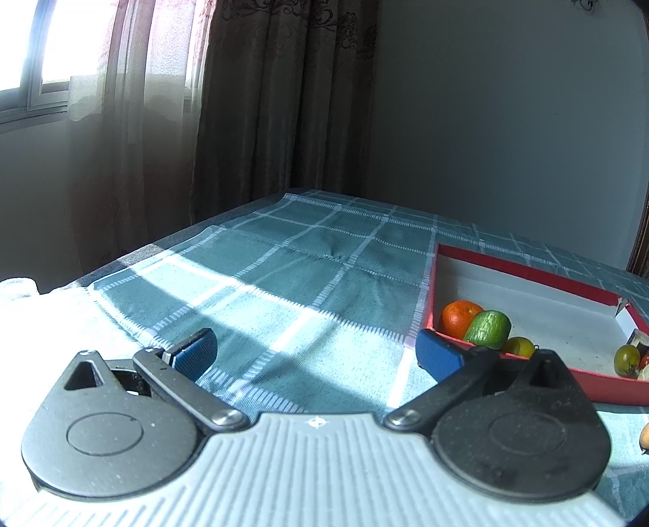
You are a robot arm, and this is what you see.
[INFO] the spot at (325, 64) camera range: 872 mm.
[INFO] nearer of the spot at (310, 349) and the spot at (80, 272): The spot at (310, 349).
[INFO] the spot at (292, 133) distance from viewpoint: 892 mm.
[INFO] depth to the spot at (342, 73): 1034 mm.
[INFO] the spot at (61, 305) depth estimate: 205 mm.
